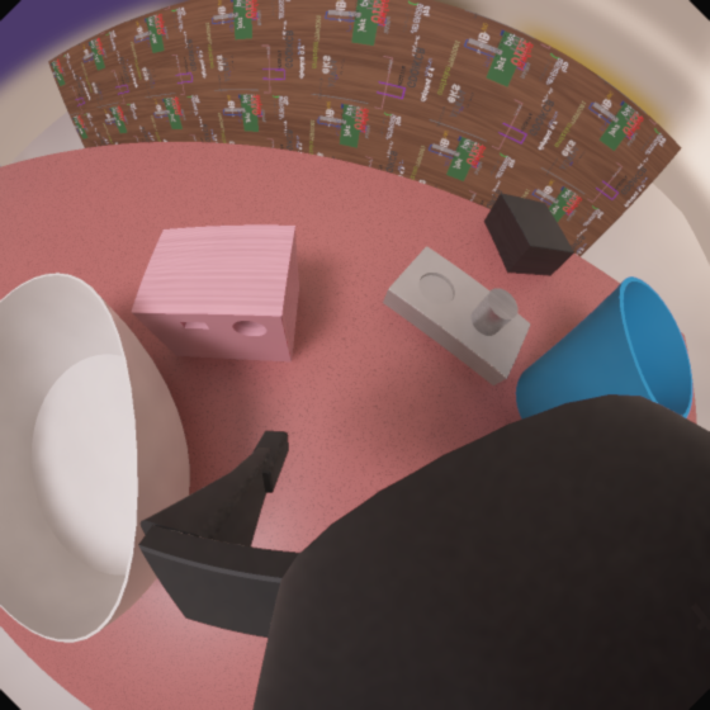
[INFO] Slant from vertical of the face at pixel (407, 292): 89 deg
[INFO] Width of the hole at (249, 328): 17 mm
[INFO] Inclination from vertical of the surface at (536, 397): 6 deg
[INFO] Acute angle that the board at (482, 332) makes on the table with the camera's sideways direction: 37 deg
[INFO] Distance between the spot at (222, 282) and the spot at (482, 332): 159 mm
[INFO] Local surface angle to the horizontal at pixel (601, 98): 90 deg
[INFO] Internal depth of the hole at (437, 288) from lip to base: 4 mm
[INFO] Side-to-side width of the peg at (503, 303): 23 mm
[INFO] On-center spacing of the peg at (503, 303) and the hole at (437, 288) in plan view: 40 mm
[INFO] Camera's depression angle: 68 deg
